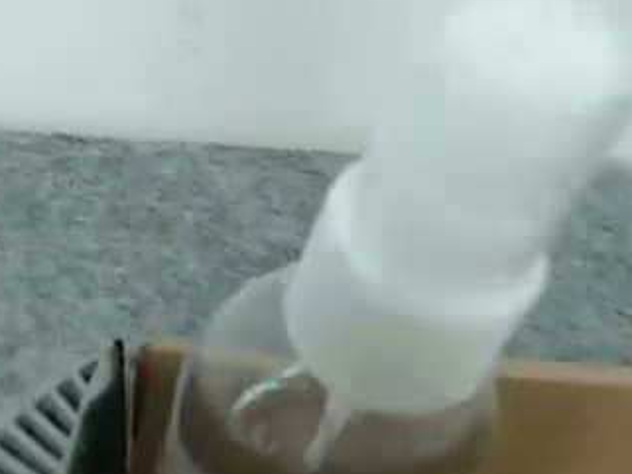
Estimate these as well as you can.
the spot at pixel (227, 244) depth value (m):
0.29
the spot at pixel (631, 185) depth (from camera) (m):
0.35
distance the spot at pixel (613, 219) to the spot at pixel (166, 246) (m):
0.17
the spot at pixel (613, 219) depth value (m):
0.34
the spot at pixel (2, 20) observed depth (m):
0.29
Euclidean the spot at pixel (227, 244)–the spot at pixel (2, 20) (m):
0.11
